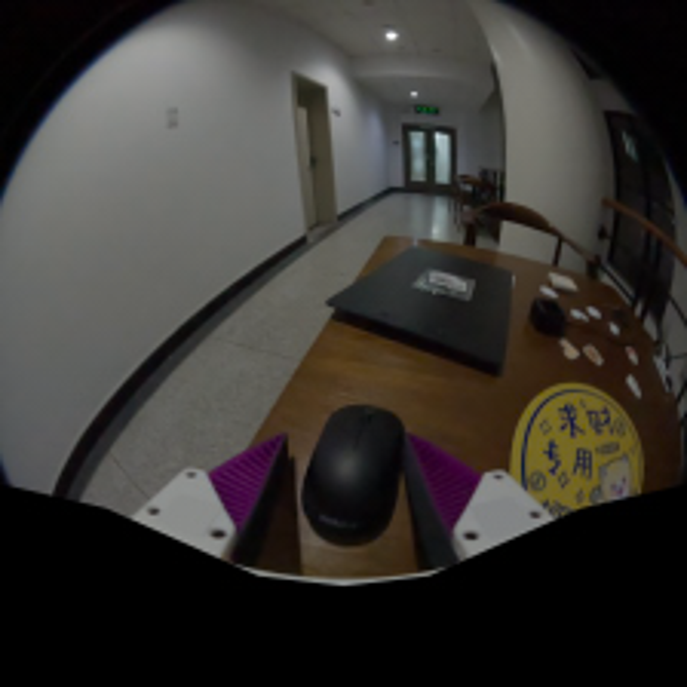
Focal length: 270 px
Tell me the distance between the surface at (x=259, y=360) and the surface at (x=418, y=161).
about 643.8 cm
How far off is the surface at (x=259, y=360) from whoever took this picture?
about 144.4 cm
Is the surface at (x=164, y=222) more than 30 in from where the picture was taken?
yes
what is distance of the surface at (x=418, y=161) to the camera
about 532.6 cm
